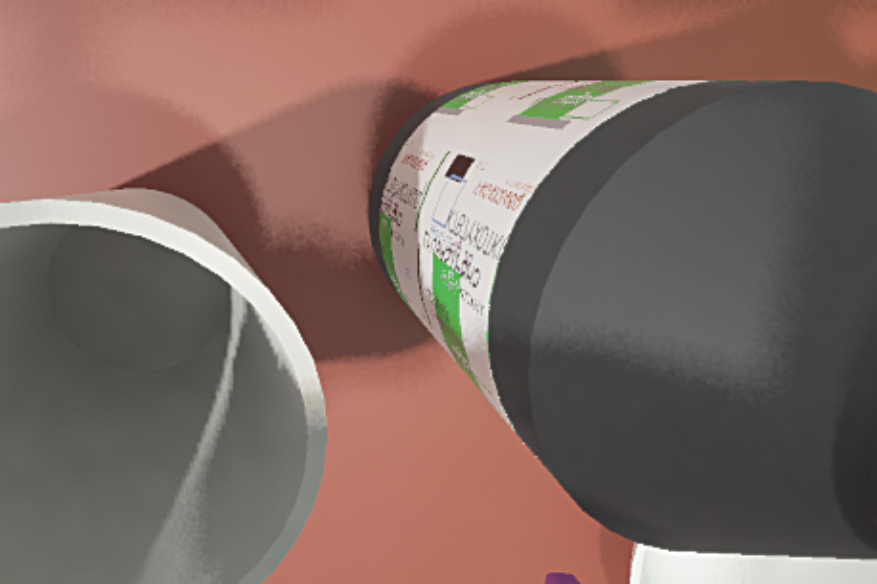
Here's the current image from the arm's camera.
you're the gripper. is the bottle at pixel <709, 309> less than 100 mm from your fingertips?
yes
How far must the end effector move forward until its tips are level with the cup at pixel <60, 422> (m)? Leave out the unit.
0.056
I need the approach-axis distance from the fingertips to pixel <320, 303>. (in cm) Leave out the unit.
10.3
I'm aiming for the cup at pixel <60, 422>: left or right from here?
left
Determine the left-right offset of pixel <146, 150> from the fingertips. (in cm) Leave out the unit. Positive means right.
-3.8
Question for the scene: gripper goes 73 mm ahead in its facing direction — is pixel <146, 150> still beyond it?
yes
